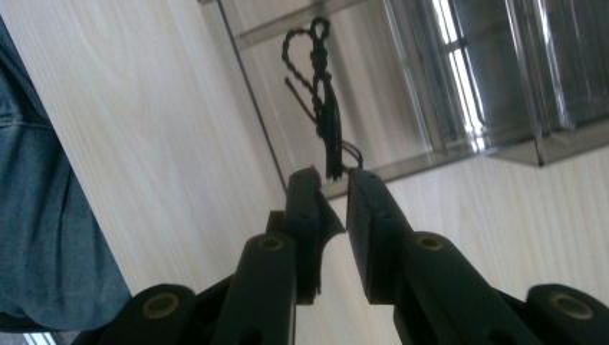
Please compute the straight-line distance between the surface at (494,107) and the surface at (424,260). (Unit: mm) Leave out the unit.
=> 178
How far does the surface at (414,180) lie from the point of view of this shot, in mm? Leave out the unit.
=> 214
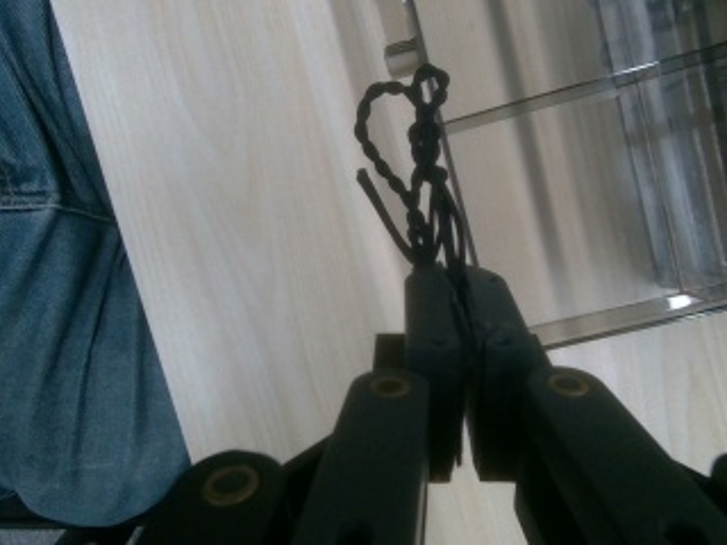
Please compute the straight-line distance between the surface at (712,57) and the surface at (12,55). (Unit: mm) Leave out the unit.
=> 351
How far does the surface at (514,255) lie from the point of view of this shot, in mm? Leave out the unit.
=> 229
